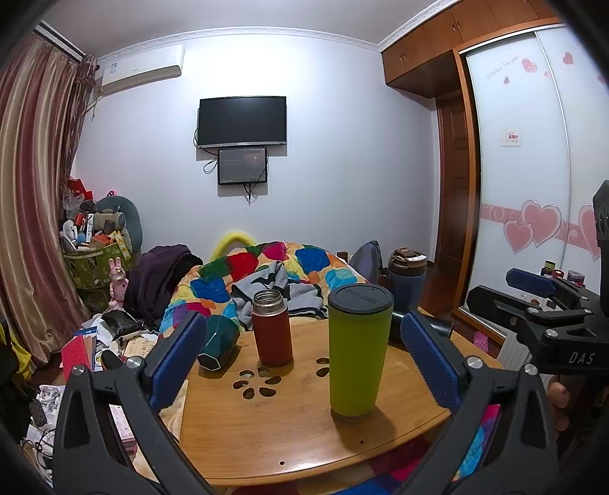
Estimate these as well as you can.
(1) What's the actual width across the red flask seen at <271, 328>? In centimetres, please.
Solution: 5.9 cm
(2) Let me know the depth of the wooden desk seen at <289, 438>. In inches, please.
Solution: 8.6 in
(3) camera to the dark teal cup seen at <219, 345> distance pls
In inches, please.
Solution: 13.7 in
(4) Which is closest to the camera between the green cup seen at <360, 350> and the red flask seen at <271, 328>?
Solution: the green cup
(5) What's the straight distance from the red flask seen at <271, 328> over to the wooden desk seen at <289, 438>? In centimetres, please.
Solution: 17.1 cm
